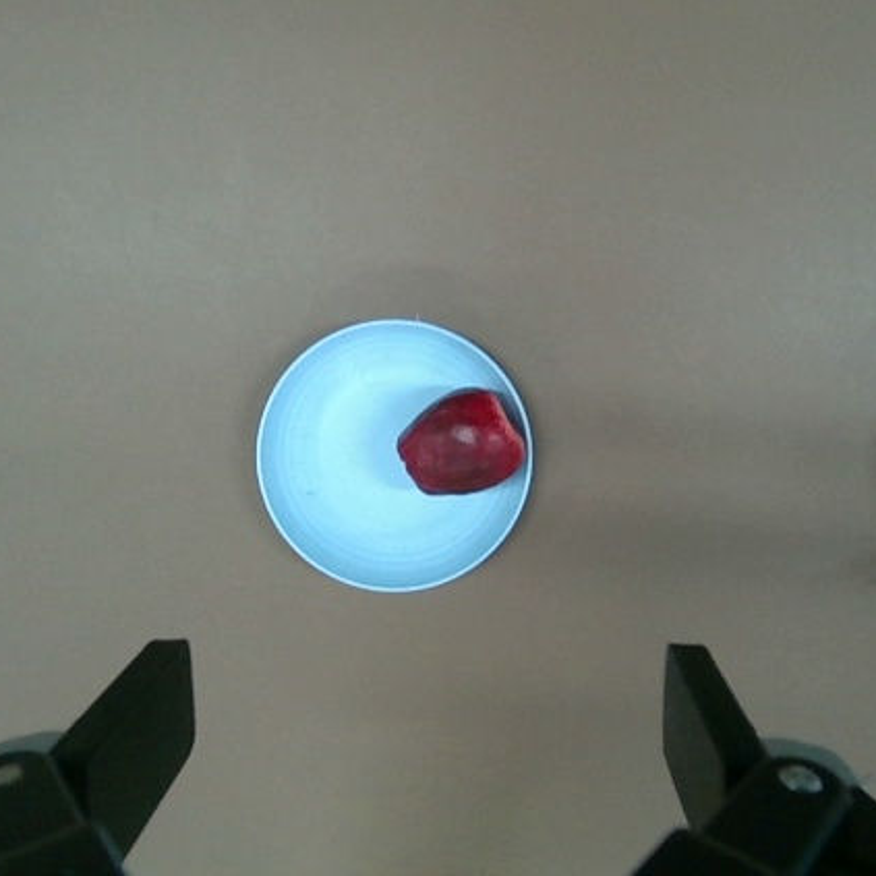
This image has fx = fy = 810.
Question: Does the TCP fall short of the blue plate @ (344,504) after 30 inches along its heading?
Answer: no

Question: Is the blue plate to the gripper's left or to its right? Use a full sentence.
Answer: The side of the gripper that the blue plate is on is the left.

